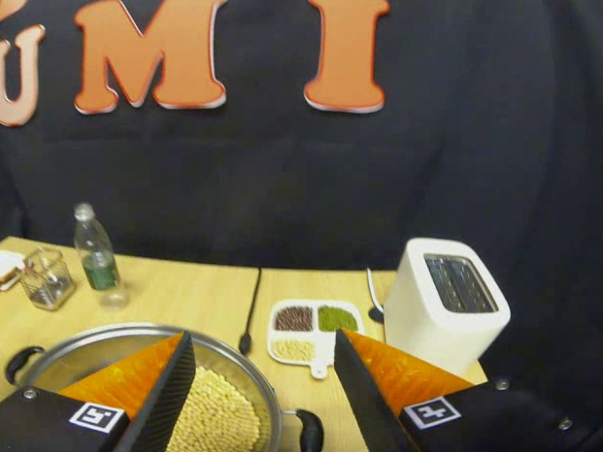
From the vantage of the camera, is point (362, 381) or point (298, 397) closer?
point (362, 381)

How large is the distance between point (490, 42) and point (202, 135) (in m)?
0.652

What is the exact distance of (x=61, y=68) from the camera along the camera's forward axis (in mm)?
435

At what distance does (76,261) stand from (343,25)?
0.789m

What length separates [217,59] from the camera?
0.470m

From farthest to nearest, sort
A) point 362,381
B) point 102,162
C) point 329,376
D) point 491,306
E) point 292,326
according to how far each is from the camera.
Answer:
point 102,162 > point 292,326 > point 329,376 > point 491,306 > point 362,381

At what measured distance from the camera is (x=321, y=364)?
41.2 cm

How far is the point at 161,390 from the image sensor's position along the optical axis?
0.087 meters

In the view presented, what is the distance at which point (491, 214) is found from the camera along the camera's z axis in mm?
682

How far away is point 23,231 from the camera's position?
2.278ft

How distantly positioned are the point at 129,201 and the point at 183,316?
351mm

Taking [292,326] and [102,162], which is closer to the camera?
[292,326]

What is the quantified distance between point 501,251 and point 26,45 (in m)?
1.367

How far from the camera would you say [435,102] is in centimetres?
52.7

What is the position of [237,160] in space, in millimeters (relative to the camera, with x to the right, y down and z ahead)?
(-126, -147, 592)

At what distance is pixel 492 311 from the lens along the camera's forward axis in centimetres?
31.6

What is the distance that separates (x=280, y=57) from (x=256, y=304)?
1.662 feet

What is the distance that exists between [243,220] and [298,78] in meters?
0.362

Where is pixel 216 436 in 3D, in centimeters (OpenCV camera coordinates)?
(-7.9, 25.8, 24.9)

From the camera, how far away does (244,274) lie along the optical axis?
2.047ft

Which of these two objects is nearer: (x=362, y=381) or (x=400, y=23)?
(x=362, y=381)

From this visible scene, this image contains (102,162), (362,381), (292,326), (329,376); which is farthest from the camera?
(102,162)

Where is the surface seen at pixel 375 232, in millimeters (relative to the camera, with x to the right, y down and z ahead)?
(171, 18, 703)
